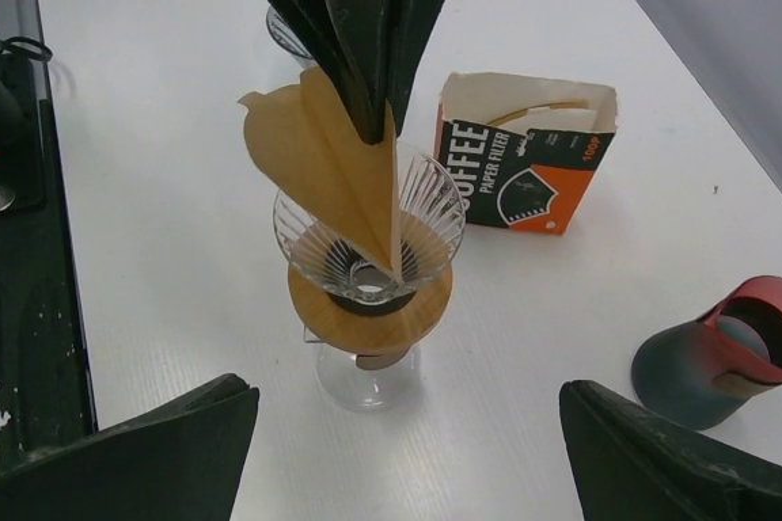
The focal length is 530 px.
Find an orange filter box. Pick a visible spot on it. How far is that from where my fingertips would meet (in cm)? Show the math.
Where the fingertips would meet: pixel (407, 388), depth ~ 14.9 cm
Orange filter box: pixel (520, 141), depth ~ 40.5 cm
Forward = object depth - fingertip depth = 40.5 - 14.9 = 25.6 cm
Right of the fingertips ~ 8.2 cm
Down from the fingertips ~ -15.6 cm
Distance = sqrt(forward**2 + right**2 + down**2) = sqrt(25.6**2 + 8.2**2 + (-15.6)**2) = 31.1 cm
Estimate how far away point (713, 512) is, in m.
0.076
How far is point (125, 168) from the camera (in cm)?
51.2
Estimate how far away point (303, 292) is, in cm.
31.1
